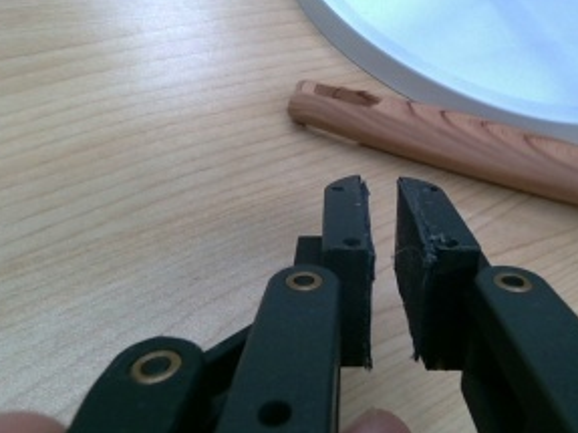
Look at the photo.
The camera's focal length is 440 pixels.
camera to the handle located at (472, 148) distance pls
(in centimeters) Its depth is about 13.7 cm.
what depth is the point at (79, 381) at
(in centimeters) Approximately 10.1 cm.
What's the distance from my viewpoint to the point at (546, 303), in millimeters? Around 63 mm.
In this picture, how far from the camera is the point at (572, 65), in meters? The point at (572, 65) sits about 0.184 m away.
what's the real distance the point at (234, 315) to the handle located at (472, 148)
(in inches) Best guess: 3.6 in.
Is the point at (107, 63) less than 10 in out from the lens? Yes
